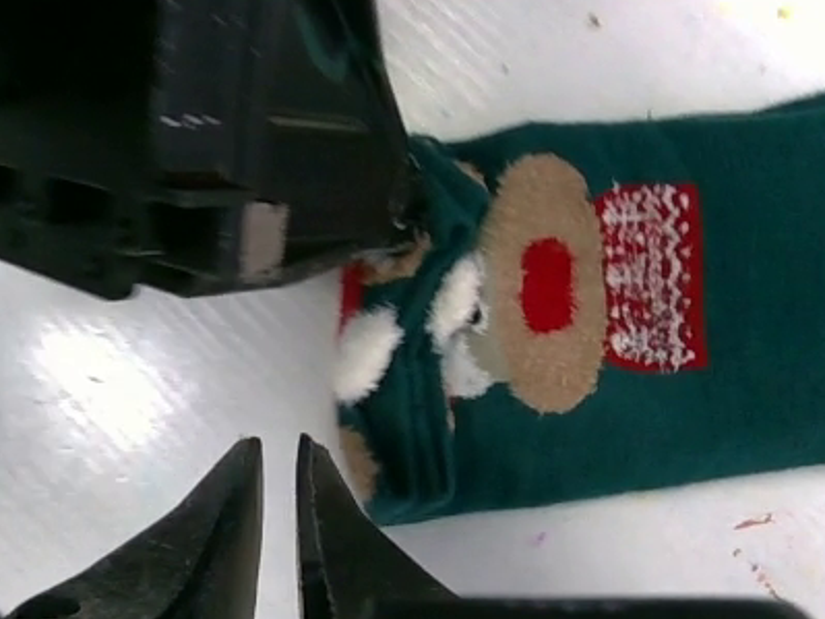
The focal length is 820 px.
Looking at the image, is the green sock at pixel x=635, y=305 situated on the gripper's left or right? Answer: My answer: right.
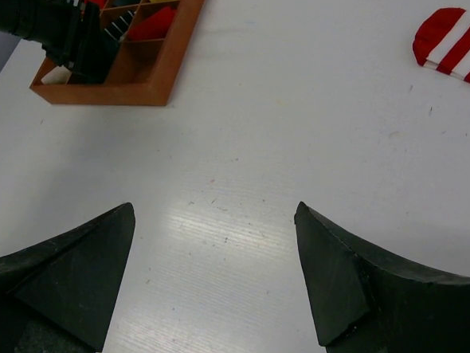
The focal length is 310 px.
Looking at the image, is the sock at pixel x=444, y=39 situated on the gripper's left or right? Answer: My answer: right.
